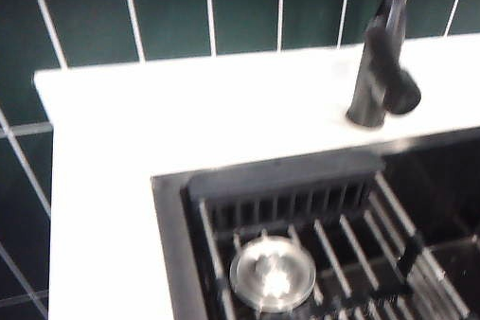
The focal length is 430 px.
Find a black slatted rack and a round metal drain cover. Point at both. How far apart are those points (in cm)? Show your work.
Black slatted rack: at (349, 302), depth ≈ 43.1 cm
Round metal drain cover: at (271, 274), depth ≈ 42.9 cm
Gap across the image ≈ 8.4 cm
Depth gap = 43.1 - 42.9 = 0.2 cm
Distance = √(gap across the image² + depth gap²) = √(8.4² + 0.2²) = 8.4 cm
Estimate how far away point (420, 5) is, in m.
0.535
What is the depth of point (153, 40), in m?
0.458
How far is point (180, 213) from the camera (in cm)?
39.9
